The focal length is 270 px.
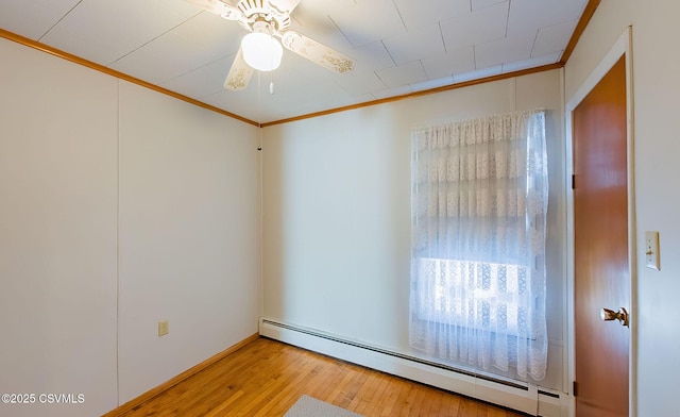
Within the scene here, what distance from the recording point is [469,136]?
198cm

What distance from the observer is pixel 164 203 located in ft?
7.10

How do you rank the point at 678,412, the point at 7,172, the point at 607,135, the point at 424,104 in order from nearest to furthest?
the point at 678,412, the point at 607,135, the point at 7,172, the point at 424,104

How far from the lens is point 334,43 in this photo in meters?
1.56

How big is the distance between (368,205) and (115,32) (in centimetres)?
198

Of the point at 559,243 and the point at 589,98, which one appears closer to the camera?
the point at 589,98

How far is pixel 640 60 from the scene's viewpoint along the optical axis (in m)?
0.90

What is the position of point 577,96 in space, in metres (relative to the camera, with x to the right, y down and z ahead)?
(1.30, -0.61, 1.50)

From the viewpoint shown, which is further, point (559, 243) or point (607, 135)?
point (559, 243)

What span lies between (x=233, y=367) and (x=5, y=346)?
1441 millimetres

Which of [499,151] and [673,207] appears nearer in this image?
[673,207]

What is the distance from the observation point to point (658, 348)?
0.82 m

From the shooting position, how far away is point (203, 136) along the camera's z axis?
2449 mm

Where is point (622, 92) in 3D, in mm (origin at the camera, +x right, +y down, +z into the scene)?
(1081, -446, 1049)

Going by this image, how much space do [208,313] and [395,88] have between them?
8.25 ft

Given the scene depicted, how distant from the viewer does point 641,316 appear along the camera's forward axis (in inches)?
36.0

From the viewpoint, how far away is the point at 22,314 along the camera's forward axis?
4.96ft

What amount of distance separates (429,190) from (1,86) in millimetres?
2621

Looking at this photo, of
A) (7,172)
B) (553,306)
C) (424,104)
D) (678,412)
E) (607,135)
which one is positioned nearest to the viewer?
(678,412)

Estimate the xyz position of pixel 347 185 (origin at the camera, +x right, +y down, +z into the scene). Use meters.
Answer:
(0.07, -0.21, 2.55)

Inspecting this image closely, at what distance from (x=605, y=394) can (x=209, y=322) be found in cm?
270

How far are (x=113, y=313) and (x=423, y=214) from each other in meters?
2.31

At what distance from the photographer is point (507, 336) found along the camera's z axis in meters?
1.85
